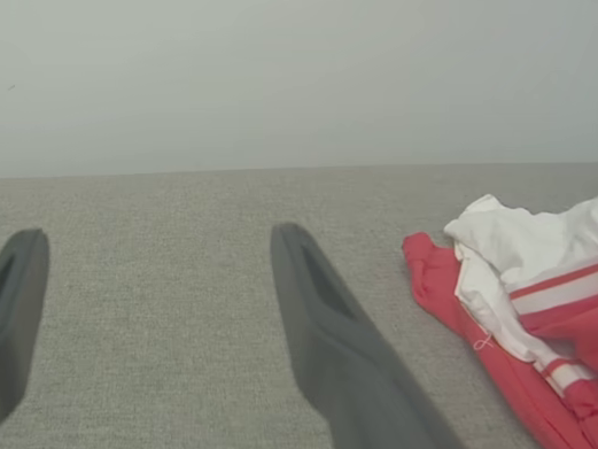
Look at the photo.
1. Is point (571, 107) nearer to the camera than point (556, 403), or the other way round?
point (556, 403)
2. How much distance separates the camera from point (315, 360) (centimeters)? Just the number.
8.3
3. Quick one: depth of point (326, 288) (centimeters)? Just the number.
9.0
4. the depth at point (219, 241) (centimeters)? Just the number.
38.2
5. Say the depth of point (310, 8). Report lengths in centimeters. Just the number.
61.4
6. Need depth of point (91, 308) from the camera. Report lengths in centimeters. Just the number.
31.0
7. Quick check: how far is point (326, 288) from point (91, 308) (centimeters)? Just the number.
25.4
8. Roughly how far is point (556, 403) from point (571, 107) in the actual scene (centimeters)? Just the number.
54.2
